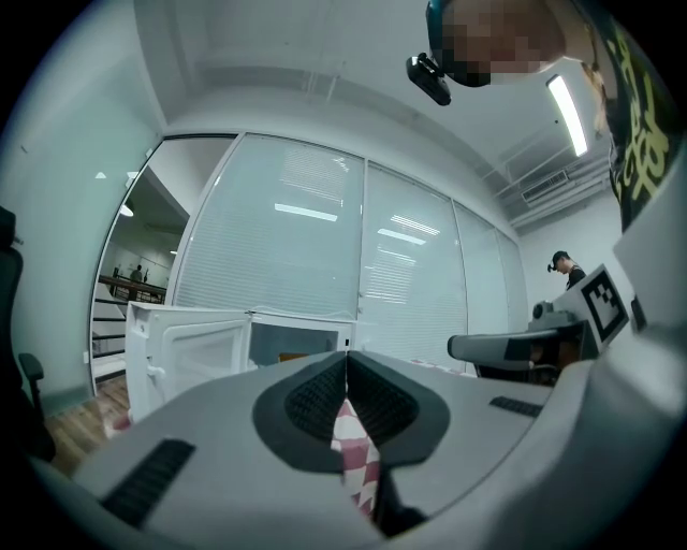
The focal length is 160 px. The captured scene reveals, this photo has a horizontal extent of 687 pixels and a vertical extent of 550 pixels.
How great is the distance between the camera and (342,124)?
134.6cm

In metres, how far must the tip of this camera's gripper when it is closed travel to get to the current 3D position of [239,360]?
0.44

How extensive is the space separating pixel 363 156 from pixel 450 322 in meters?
1.64

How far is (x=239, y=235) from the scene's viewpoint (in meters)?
0.83

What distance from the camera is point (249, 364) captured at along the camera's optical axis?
1.560ft

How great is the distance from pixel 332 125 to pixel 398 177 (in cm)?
87.4

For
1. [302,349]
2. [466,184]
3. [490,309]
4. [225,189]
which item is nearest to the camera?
[302,349]

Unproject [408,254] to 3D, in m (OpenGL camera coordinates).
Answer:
(0.486, 0.157, -1.179)

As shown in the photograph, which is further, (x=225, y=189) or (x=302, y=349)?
(x=225, y=189)

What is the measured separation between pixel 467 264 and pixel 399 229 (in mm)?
883

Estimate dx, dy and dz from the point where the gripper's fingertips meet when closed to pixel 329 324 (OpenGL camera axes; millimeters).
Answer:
(-59, -111, -403)

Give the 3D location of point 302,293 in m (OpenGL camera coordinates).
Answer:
(-0.235, -0.107, -0.880)

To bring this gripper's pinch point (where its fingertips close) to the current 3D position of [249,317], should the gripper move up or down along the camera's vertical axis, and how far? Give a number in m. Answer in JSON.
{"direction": "down", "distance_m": 0.076}

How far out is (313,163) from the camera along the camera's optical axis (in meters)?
1.11

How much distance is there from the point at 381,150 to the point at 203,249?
1.76m

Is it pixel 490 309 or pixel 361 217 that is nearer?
pixel 361 217

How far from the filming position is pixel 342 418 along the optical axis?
1.135ft

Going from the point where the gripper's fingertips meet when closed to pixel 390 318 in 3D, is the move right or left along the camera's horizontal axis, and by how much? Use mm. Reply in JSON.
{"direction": "right", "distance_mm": 290}

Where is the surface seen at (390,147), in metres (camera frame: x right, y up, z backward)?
(0.499, 1.391, -1.471)

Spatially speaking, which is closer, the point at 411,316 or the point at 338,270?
the point at 338,270

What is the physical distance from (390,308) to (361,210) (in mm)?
729

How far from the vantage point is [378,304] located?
100.9cm

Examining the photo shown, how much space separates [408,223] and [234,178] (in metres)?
1.35

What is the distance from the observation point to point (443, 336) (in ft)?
3.70

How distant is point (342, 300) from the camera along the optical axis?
943mm

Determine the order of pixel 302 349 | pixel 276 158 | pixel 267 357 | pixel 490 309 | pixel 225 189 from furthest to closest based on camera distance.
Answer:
pixel 490 309 → pixel 276 158 → pixel 225 189 → pixel 302 349 → pixel 267 357

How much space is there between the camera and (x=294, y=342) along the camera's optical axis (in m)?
0.72
